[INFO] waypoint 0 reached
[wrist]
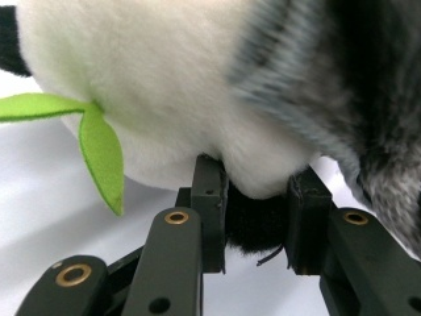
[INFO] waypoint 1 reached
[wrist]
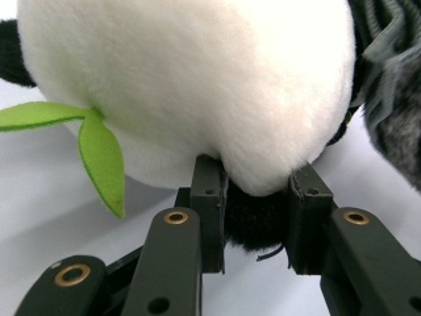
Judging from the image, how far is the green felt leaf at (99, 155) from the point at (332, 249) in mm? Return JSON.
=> {"answer_mm": 75}
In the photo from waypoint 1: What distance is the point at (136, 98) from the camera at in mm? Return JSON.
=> {"answer_mm": 91}
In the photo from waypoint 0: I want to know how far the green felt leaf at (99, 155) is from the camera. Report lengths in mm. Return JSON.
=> {"answer_mm": 94}
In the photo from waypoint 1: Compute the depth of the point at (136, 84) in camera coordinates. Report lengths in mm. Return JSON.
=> {"answer_mm": 88}
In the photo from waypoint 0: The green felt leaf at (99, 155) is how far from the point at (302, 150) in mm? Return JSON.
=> {"answer_mm": 64}
